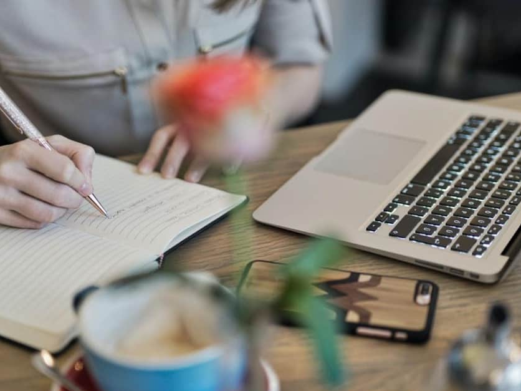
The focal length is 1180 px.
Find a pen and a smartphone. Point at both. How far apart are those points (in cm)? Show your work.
Pen: at (30, 130), depth ≈ 87.5 cm
Smartphone: at (358, 300), depth ≈ 77.6 cm
Difference across the image ≈ 26.0 cm
Depth difference = 87.5 - 77.6 = 9.9 cm
Straight-line distance = √(difference across the image² + depth difference²) = √(26.0² + 9.9²) = 27.8 cm
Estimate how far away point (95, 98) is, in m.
1.136
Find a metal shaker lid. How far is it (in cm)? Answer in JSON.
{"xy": [491, 358], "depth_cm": 63.4}
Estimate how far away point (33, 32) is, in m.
1.071
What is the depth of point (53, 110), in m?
1.144
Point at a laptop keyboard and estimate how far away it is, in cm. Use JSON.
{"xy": [471, 185], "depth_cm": 89.5}
